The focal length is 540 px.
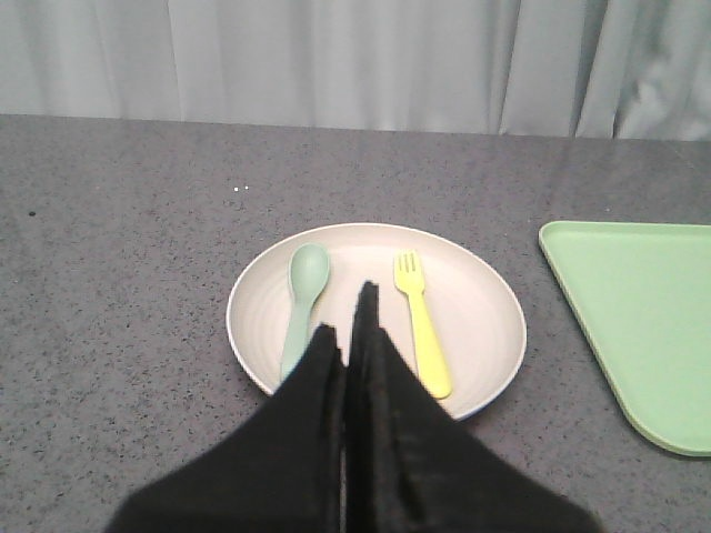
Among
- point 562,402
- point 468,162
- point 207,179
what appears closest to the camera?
point 562,402

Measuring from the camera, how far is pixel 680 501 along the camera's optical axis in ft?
1.082

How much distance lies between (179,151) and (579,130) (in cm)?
54.9

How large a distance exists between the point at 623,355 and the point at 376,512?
416 mm

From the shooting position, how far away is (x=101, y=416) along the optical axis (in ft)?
1.193

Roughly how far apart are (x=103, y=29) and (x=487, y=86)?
0.501 m

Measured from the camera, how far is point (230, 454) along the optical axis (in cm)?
6.6

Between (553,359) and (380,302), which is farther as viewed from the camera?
(380,302)

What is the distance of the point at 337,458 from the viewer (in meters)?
0.081

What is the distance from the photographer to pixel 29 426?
35.5 centimetres

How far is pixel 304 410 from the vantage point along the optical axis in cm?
7.9

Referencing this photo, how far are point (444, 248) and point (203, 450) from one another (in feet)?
0.856

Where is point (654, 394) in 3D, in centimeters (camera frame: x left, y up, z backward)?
(-21.4, -10.9, -39.4)

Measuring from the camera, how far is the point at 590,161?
28.12 inches

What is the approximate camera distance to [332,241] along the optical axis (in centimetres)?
50.3

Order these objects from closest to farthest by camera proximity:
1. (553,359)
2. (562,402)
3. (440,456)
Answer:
(440,456)
(562,402)
(553,359)

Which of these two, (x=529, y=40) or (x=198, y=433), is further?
(x=529, y=40)

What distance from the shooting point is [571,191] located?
64.3 centimetres

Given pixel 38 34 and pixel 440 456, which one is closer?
pixel 440 456

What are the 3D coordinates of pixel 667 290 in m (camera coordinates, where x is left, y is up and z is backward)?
(-0.278, -0.043, -0.492)

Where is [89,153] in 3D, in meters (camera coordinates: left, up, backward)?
(0.328, 0.108, -0.674)

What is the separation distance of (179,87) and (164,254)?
32.0cm

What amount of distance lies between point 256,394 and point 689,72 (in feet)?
2.307
